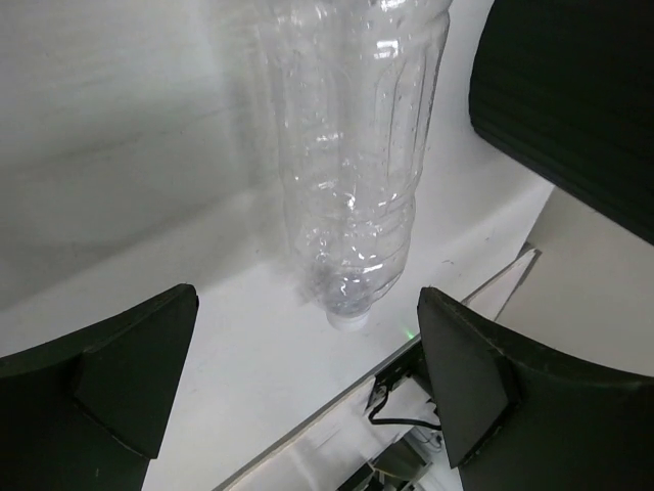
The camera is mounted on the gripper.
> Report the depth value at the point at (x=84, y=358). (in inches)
Roughly 3.2 in from the viewpoint.
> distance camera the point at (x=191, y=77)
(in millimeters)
Roughly 144 mm from the viewpoint.
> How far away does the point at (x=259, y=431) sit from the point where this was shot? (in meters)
0.389 m.
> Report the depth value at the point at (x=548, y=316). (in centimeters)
Estimated at 75.6 cm.
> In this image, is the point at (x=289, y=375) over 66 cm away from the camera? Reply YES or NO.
NO
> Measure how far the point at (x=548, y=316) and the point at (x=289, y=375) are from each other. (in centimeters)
Somewhere around 61.1 cm.
